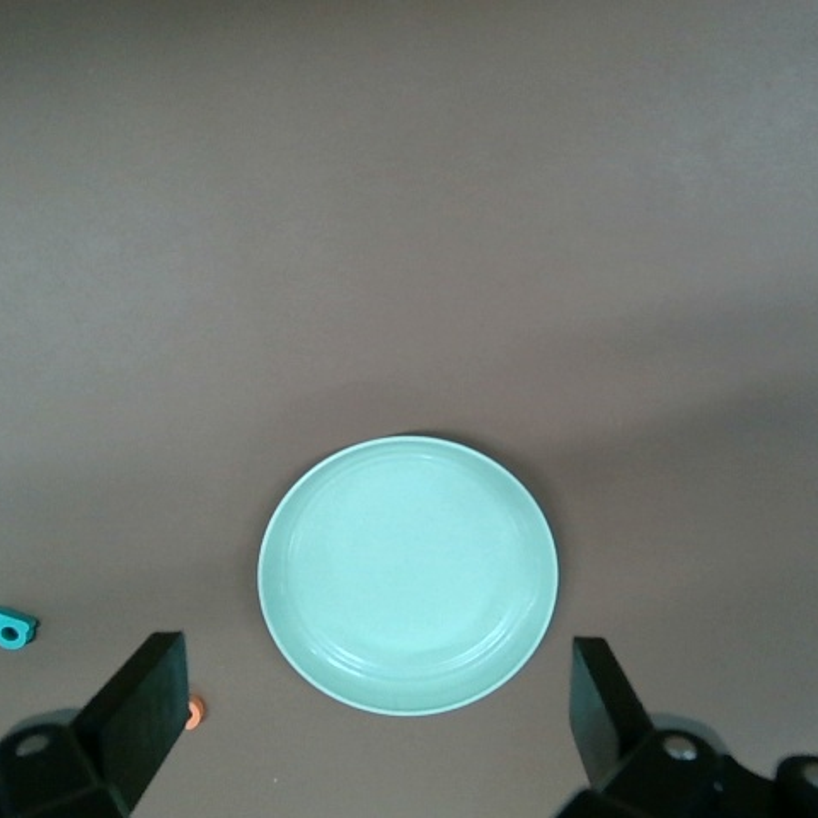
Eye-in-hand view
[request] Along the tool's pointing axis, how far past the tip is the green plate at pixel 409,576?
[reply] 0.284 m.
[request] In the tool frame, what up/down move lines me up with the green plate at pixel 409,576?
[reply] Down by 0.088 m.
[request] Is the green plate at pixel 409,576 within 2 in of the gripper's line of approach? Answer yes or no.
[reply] No.
